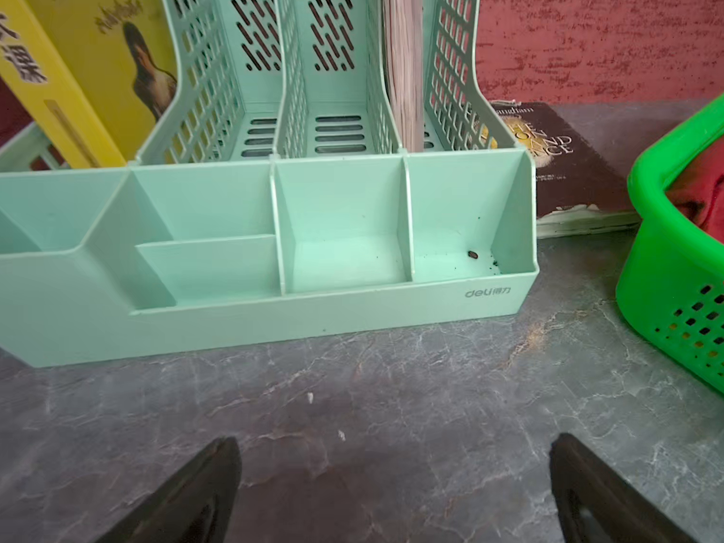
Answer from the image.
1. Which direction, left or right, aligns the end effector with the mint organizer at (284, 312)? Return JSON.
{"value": "left"}
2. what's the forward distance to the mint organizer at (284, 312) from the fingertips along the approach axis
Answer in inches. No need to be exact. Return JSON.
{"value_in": 4}
